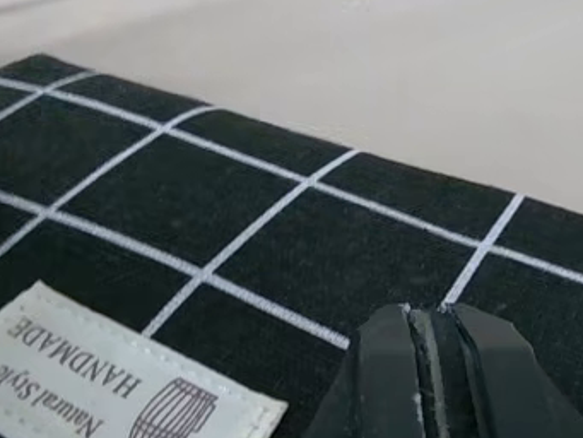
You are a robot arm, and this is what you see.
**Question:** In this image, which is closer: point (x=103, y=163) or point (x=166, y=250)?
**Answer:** point (x=166, y=250)

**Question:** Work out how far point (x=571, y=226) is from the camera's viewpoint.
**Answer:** 132 millimetres

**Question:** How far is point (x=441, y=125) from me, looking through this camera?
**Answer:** 185 millimetres

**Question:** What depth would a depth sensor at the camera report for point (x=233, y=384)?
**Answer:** 114 millimetres

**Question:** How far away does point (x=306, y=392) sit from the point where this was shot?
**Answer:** 112 millimetres

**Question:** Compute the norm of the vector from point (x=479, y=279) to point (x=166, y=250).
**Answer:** 62 millimetres

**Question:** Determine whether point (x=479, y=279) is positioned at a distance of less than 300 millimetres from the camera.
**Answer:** yes

